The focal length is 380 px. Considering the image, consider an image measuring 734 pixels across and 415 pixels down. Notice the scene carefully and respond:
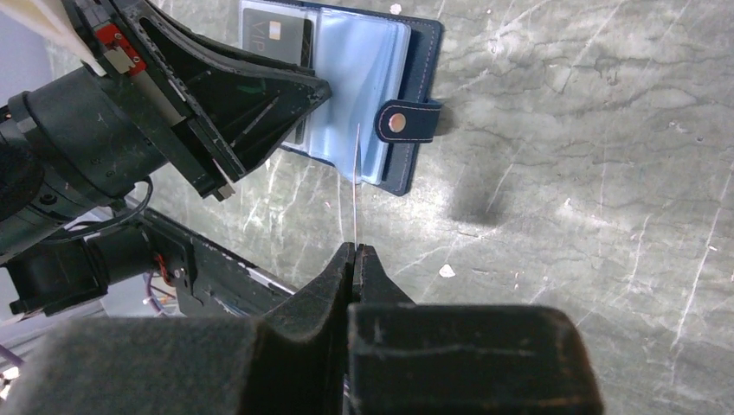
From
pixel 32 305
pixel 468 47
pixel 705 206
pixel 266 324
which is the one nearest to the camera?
pixel 266 324

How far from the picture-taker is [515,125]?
19.2 centimetres

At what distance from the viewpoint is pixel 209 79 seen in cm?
18.7

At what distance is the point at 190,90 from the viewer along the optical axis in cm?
18.1

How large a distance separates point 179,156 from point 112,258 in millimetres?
340

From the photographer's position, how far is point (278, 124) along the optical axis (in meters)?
0.230

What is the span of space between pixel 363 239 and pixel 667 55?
0.197 metres

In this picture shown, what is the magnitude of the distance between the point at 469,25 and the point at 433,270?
0.145 meters

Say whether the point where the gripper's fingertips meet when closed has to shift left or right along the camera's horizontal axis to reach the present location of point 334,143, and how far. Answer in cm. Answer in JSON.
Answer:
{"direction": "left", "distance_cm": 2.0}

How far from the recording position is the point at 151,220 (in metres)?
0.475

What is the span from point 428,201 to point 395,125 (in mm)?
63

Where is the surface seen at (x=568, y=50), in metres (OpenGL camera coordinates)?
(0.089, 0.071, -0.170)

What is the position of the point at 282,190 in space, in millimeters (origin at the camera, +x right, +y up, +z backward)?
(-76, 13, -315)

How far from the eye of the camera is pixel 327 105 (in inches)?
9.64

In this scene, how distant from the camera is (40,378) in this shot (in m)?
0.030

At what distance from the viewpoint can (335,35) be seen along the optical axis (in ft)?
0.744

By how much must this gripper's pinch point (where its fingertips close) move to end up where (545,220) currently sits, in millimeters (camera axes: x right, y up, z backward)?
(95, 11, -46)

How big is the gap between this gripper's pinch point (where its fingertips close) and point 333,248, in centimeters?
14.9

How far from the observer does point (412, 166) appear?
23.4cm

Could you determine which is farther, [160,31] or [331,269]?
[160,31]

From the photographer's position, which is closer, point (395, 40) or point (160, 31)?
point (160, 31)

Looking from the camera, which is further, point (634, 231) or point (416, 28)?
point (416, 28)

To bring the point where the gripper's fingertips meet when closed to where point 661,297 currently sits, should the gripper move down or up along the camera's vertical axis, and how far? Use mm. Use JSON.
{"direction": "down", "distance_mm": 24}

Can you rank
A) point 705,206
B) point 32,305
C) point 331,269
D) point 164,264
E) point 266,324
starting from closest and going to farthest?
point 266,324 → point 331,269 → point 705,206 → point 32,305 → point 164,264

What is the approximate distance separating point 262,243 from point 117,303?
16.55 inches

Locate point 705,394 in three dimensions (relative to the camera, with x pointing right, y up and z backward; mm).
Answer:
(153, -88, -172)

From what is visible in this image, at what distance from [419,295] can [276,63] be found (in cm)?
17.6
